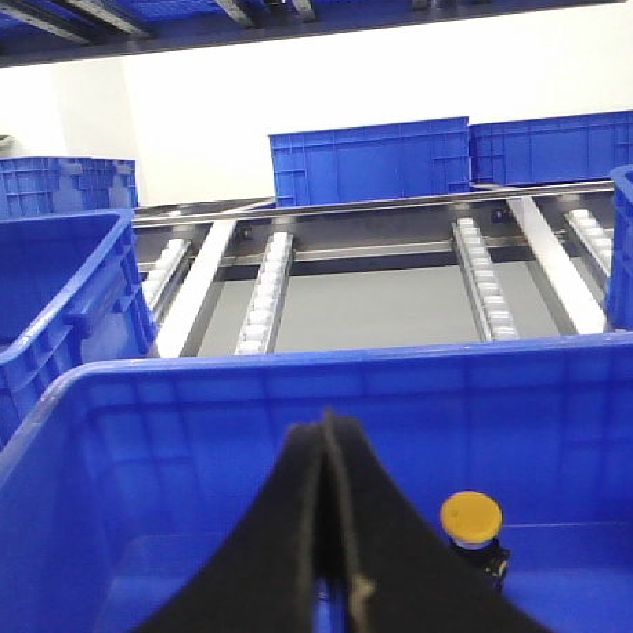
- Ignoring the half of the frame that the blue crate at <578, 148> is missing from, which half remains to look at, right or left?
= right
- Would turning the camera right swing it toward or away from the blue crate at <578, 148>?
= toward
